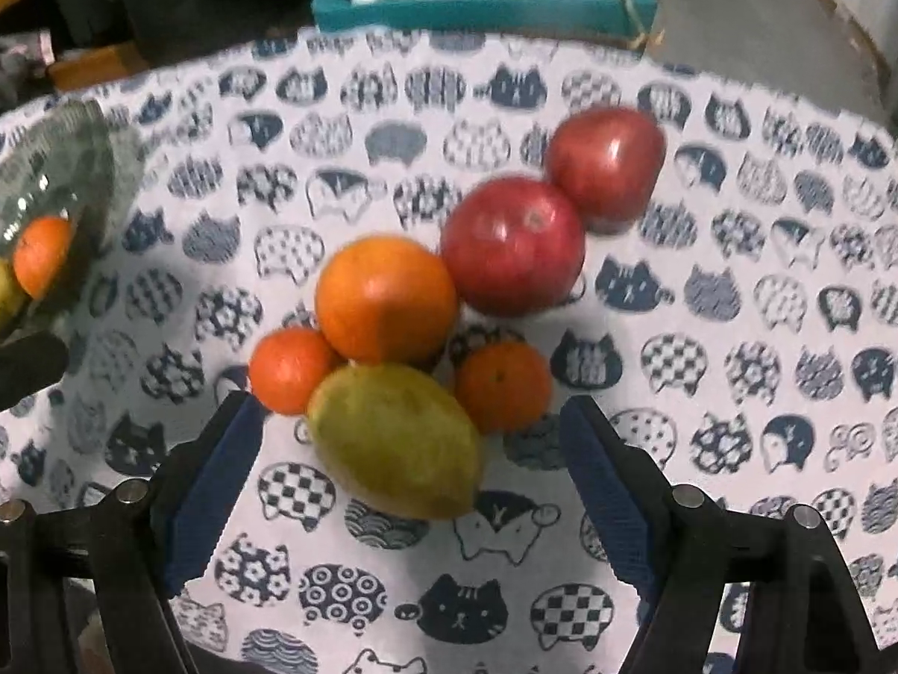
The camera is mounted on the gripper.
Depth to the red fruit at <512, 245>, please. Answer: 19.5 centimeters.
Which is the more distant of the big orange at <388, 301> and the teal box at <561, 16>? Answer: The teal box.
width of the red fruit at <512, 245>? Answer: 6.6 centimeters.
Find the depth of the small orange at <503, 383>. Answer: 18.8 centimeters.
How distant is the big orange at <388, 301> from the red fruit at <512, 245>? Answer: 5.8 centimeters.
